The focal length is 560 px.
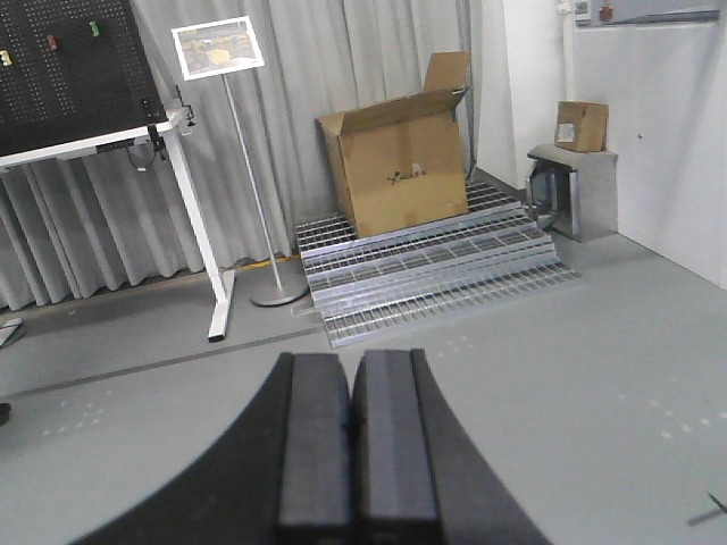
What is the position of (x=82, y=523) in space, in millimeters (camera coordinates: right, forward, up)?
(-666, 1396, -685)

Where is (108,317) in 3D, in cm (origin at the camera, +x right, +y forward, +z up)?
(-110.1, 255.2, -31.8)

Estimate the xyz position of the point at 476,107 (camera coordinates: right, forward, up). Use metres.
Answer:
(0.631, 2.847, 0.709)

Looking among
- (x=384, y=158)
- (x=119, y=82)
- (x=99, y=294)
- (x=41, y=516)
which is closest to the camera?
(x=41, y=516)

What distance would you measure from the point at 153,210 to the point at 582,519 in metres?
2.219

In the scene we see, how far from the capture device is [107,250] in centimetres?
271.9

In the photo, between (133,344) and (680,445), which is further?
(133,344)

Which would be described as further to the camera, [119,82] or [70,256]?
[70,256]

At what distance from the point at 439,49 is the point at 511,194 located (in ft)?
2.525

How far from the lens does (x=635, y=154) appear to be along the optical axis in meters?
2.194

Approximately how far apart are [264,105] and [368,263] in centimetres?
97.9

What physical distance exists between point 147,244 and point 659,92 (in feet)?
7.457

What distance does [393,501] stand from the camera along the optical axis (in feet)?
0.260

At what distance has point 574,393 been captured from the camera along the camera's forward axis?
1.523 meters

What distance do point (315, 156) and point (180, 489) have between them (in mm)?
2778

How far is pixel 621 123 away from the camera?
2.233m

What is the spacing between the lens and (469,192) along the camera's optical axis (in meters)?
2.624

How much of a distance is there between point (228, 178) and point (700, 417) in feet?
6.852

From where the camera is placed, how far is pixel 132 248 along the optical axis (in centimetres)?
274.0

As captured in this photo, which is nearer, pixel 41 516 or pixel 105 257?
pixel 41 516

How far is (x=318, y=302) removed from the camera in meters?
2.104

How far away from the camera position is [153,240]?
8.944ft

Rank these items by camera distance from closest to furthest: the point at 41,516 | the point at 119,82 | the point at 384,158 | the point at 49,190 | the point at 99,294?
1. the point at 41,516
2. the point at 119,82
3. the point at 384,158
4. the point at 49,190
5. the point at 99,294
